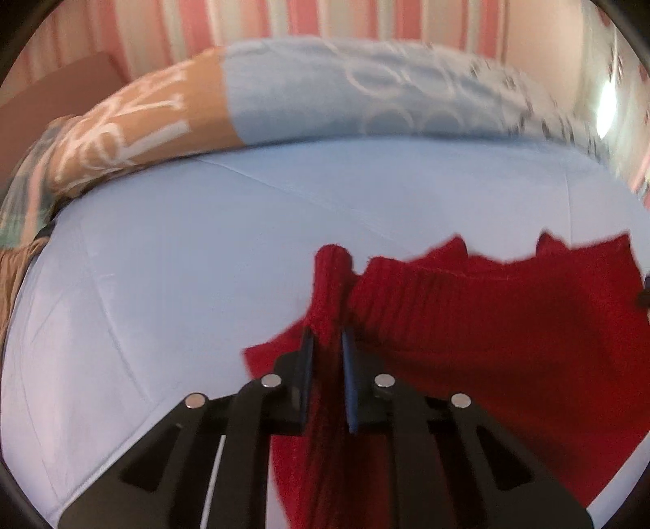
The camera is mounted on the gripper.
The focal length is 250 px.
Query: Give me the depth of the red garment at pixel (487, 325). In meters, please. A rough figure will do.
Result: Roughly 0.12 m from the viewpoint.
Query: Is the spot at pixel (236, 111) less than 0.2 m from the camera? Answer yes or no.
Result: no
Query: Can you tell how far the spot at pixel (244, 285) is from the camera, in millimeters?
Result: Somewhere near 202 mm.
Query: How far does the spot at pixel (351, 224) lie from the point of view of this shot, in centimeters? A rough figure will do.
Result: 24 cm or so.
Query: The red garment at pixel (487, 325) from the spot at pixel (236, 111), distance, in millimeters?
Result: Roughly 394 mm.
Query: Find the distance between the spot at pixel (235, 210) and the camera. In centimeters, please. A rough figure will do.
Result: 26 cm or so.
